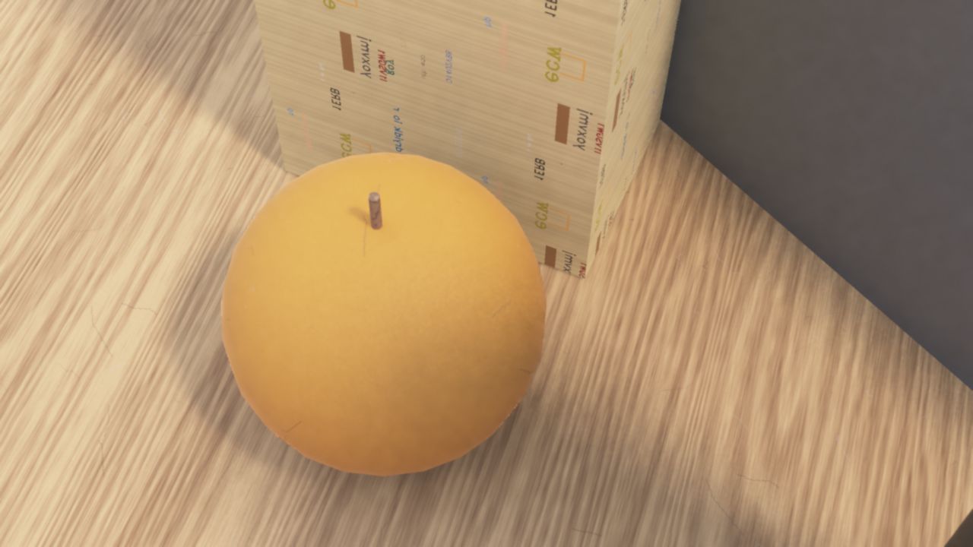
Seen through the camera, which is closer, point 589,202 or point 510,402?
point 510,402

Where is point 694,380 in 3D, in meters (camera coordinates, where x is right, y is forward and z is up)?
(0.054, 0.348, -0.028)

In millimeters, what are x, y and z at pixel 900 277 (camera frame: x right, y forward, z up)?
(108, 346, -1)

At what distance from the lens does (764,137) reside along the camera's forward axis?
1.185 feet

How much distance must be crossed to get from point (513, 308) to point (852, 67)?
0.336 ft

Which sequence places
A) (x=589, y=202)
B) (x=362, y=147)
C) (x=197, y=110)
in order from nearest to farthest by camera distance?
(x=589, y=202) → (x=362, y=147) → (x=197, y=110)

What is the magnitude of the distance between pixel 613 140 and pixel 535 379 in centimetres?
6.6

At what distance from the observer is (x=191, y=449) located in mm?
335

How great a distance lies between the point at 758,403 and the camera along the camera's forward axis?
0.344 metres

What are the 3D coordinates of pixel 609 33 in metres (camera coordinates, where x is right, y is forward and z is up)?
(0.027, 0.288, 0.052)

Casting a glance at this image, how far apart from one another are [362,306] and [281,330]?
0.019 m

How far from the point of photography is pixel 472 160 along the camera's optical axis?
1.127ft

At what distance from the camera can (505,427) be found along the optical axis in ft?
1.114

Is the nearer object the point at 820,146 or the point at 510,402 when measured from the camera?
the point at 510,402

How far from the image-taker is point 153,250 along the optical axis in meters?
0.369

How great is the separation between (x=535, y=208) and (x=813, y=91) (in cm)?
7.6

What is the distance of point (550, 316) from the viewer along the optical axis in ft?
1.176

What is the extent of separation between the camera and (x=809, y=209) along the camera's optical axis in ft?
1.188

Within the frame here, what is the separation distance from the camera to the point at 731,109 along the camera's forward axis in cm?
36.6

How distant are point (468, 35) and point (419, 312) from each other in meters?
0.069

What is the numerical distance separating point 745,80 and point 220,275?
0.151 m

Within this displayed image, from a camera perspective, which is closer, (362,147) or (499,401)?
(499,401)

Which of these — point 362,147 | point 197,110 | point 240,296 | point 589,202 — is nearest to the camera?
point 240,296
